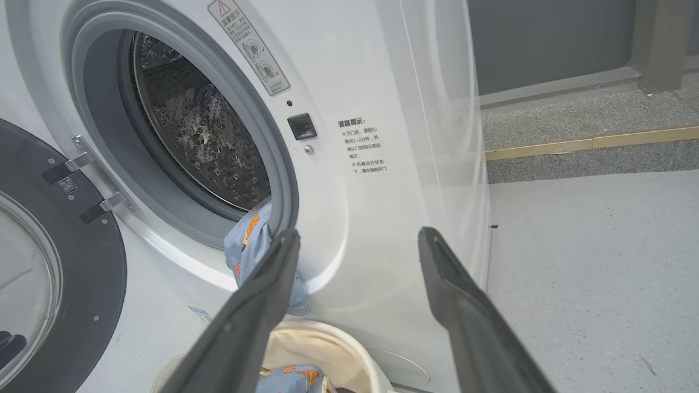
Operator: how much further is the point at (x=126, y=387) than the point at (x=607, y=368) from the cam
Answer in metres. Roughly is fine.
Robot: Approx. 0.30 m.
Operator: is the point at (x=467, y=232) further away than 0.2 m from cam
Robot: Yes.
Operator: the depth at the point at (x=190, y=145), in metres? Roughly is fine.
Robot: Approx. 0.54 m.
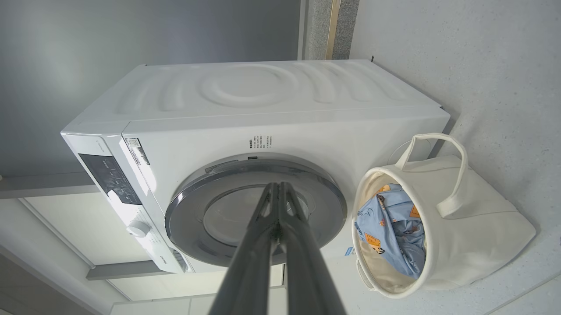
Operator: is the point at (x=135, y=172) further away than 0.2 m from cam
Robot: Yes.
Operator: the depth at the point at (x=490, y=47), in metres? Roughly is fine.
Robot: Approx. 0.40 m.
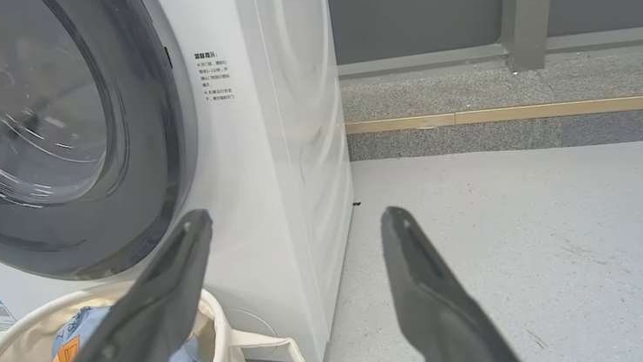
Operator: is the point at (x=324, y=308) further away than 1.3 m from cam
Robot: No.
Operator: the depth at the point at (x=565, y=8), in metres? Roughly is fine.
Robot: Approx. 1.14 m.
